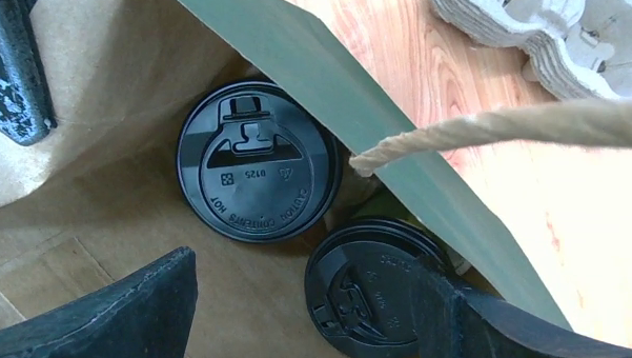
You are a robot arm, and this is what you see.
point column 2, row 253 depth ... 17.1 centimetres
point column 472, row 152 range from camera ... 41.9 centimetres
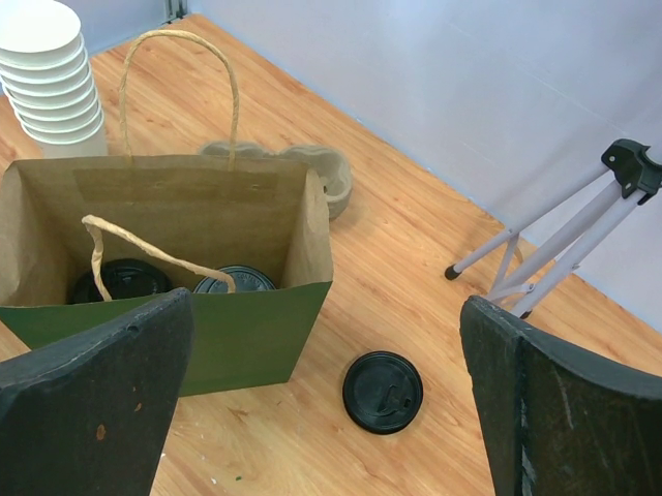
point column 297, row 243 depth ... 40.9 centimetres
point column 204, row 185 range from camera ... 36.8 centimetres
